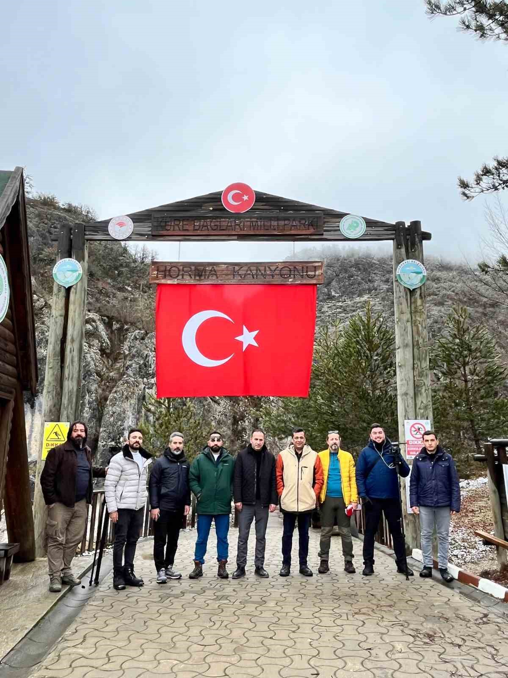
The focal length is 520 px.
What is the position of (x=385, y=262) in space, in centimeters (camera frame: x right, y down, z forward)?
(1712, -1001, 6769)

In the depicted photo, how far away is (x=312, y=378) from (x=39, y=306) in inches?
730

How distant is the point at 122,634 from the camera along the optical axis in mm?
4242

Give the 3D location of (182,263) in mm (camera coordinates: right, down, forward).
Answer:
(-1160, -1221, 8398)

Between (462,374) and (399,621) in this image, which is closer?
(399,621)

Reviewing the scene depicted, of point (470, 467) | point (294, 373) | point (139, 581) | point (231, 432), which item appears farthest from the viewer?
point (231, 432)

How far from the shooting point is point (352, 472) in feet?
23.6

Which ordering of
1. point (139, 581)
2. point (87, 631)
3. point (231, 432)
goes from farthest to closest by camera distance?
point (231, 432), point (139, 581), point (87, 631)

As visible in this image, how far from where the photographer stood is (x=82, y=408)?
1161 inches

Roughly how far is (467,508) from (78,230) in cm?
1159

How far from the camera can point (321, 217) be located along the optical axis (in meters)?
8.56

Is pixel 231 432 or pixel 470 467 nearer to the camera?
pixel 470 467

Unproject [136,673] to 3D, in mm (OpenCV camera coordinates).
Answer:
(-771, 2205, 3424)

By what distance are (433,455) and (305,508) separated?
1773mm

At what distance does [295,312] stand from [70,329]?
3582mm

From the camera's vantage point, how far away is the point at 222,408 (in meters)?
32.8

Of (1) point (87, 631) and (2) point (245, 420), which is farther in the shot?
(2) point (245, 420)

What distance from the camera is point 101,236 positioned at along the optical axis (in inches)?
336

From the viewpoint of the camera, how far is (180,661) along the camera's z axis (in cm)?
367

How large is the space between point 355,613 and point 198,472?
2.72 meters

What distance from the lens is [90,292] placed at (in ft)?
128

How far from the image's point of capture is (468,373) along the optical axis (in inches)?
883

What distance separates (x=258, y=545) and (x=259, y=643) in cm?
284
